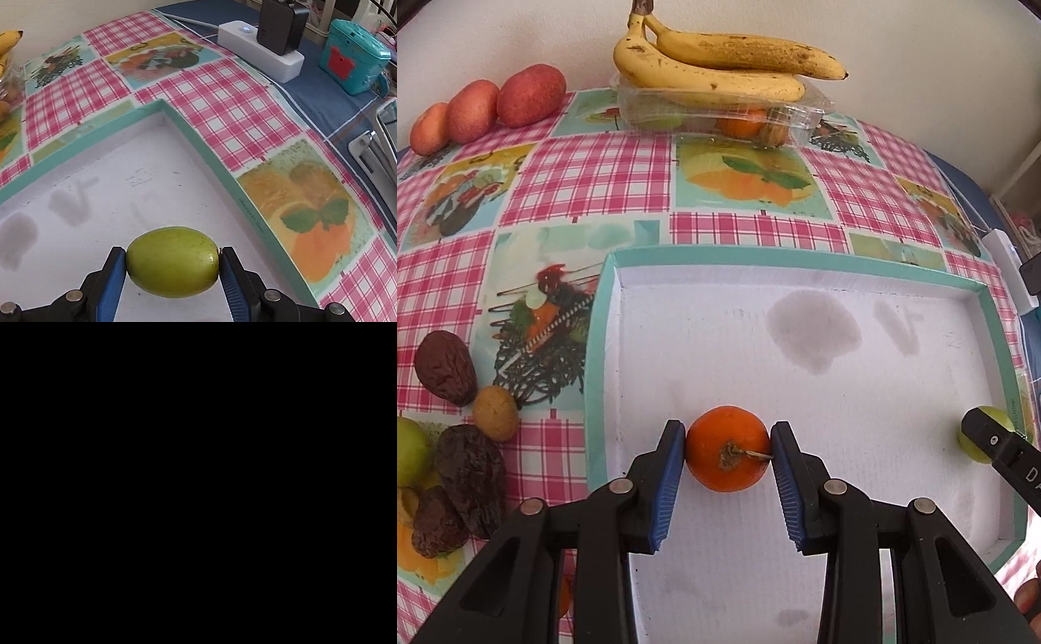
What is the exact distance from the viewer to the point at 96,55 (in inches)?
11.07

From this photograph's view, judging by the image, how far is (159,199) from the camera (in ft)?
0.54

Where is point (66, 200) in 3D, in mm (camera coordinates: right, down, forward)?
(-107, 30, 160)

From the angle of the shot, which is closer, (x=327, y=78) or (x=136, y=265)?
(x=136, y=265)

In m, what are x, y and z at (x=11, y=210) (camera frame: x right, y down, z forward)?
(-0.164, 0.037, 0.148)

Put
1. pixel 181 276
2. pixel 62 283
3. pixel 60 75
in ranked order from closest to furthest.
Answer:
pixel 181 276 → pixel 62 283 → pixel 60 75

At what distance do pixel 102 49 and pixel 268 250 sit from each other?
33.0cm

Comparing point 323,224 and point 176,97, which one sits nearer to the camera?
point 323,224

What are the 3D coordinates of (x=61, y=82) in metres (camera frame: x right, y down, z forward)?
(-0.175, -0.111, 0.249)

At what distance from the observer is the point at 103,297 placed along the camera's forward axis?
0.07 meters

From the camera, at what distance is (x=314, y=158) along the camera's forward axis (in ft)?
0.63

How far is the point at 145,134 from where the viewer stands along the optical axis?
0.628 ft

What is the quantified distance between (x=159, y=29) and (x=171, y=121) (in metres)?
0.22

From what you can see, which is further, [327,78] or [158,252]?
[327,78]

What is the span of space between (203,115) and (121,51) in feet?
0.57

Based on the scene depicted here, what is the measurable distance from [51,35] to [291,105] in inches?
15.46

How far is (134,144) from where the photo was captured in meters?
0.19

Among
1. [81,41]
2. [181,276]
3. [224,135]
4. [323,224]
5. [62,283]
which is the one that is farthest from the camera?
[81,41]

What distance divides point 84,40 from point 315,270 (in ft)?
1.40

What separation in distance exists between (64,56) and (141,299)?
1.157ft

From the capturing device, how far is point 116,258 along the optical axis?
0.304 ft

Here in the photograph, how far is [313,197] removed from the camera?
0.560ft

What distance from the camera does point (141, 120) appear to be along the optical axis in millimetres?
182
